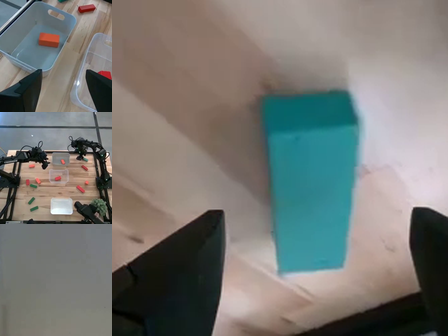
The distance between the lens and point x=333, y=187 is 12.3 centimetres.
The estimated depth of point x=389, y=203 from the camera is 15.8 centimetres.
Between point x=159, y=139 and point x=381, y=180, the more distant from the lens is point x=381, y=180.
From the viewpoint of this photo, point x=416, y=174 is 14.6 centimetres away.
